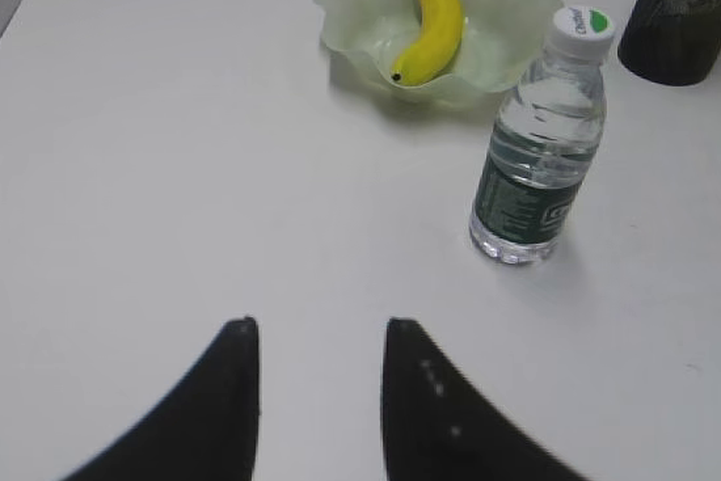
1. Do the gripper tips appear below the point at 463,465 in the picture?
No.
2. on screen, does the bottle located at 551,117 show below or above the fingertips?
In the image, the bottle located at 551,117 is above the fingertips.
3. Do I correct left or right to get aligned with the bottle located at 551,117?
Right, no doubt.
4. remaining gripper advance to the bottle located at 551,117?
Roughly 0.242 metres.
